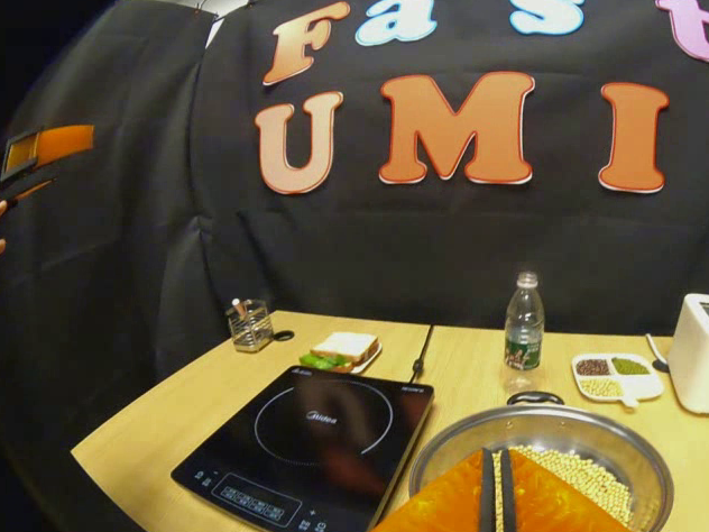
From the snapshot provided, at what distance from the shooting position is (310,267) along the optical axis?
99.7 centimetres

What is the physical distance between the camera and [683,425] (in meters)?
0.290

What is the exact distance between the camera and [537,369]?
0.476m

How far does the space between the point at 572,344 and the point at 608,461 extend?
390mm

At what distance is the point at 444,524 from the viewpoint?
82mm

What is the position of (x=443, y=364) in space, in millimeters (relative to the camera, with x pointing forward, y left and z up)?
(616, -156, -203)

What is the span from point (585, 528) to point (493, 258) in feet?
2.533

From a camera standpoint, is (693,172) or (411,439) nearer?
(411,439)

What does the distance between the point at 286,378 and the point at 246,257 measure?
0.677 m

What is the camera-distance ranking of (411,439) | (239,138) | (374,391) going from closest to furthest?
(411,439) → (374,391) → (239,138)

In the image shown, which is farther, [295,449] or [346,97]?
[346,97]

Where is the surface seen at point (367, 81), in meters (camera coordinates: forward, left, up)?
(0.809, 0.014, 0.525)

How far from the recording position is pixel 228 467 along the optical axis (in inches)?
13.19

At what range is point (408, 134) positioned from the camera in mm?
787

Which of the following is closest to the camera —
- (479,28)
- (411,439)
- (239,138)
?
(411,439)

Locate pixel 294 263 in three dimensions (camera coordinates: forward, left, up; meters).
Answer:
(1.020, 0.174, 0.011)

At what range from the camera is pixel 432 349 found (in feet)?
2.230

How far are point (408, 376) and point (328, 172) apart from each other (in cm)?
60.4

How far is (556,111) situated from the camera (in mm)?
634

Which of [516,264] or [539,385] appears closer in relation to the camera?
[539,385]

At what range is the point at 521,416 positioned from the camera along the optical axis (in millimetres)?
339

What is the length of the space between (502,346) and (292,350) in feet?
1.428

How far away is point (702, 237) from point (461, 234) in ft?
1.984
